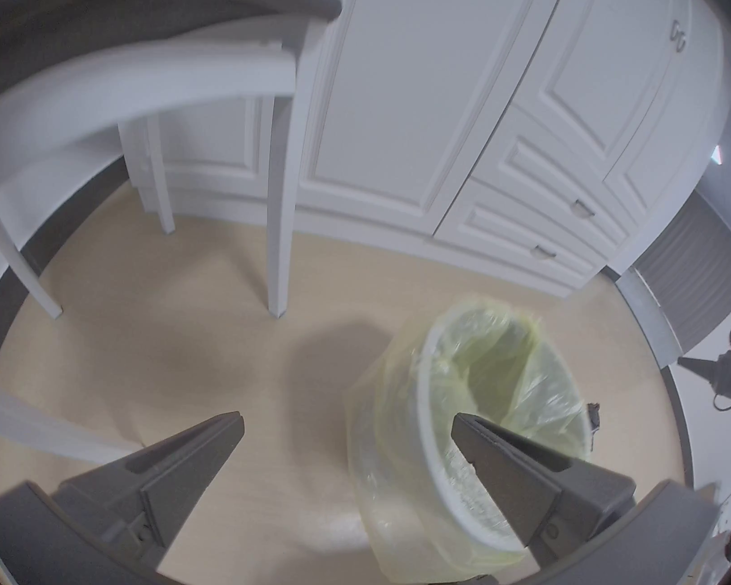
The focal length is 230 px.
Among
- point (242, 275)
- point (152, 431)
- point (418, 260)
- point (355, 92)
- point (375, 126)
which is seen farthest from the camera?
point (418, 260)

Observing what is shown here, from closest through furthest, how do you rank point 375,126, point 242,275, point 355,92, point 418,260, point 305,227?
1. point 355,92
2. point 375,126
3. point 242,275
4. point 305,227
5. point 418,260

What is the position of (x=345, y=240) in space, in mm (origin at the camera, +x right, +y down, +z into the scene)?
(-53, -140, 617)

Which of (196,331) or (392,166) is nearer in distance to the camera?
(196,331)

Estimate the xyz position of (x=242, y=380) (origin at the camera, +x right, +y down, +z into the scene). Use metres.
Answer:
(-0.193, 0.138, 0.322)

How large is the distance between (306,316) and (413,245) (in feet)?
1.202

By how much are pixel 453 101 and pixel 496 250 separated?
1.439 feet

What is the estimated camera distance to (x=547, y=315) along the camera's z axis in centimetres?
74.1

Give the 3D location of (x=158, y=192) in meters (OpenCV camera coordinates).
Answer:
(-0.434, -0.222, 0.364)

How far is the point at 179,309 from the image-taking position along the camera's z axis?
0.354 meters

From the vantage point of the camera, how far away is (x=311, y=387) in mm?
354

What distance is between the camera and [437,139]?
0.416 metres

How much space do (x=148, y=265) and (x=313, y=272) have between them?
1.229 ft

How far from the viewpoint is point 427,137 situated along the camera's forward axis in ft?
1.353

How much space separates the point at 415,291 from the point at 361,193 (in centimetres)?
26.7

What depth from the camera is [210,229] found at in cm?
49.3

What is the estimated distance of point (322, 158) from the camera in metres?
0.435

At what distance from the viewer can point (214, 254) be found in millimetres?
454

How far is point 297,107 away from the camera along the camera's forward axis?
17.6 cm

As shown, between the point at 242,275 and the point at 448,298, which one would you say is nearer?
the point at 242,275

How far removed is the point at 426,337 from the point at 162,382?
15.37 inches

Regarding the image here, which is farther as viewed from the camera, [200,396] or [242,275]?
[242,275]

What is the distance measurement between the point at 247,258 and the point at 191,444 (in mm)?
486
